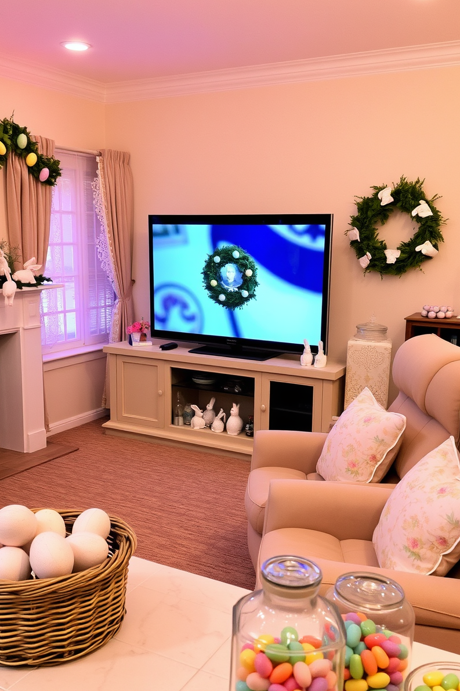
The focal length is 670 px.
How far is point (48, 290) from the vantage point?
17.2 ft

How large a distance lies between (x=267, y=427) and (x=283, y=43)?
2.48m

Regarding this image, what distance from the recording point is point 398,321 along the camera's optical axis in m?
4.61

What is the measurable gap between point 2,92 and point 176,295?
1866mm

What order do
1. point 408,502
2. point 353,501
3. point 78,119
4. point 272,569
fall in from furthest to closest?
point 78,119
point 353,501
point 408,502
point 272,569

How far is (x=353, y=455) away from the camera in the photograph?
2.69 meters

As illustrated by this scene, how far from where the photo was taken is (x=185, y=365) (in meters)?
4.96

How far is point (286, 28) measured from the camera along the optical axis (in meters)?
3.88

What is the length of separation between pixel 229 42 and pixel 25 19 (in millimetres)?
1212

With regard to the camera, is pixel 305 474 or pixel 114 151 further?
pixel 114 151

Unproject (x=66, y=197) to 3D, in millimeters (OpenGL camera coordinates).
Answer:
(-1298, 1173, -5343)

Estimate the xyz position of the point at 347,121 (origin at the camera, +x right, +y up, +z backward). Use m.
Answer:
(0.80, 1.53, -4.63)

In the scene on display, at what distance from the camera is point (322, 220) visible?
448cm

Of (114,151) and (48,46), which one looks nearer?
(48,46)

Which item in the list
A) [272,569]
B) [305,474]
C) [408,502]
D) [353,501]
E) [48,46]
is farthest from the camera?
[48,46]

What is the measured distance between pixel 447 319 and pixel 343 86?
174cm

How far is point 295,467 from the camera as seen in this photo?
3150 mm

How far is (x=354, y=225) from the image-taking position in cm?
456

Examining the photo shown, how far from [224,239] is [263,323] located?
0.68 m

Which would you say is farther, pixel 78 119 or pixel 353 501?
pixel 78 119

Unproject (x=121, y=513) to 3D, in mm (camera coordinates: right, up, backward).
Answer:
(-611, -942, -3722)

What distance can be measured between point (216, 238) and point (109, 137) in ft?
4.88

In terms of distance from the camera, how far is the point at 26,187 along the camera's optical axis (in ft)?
15.3
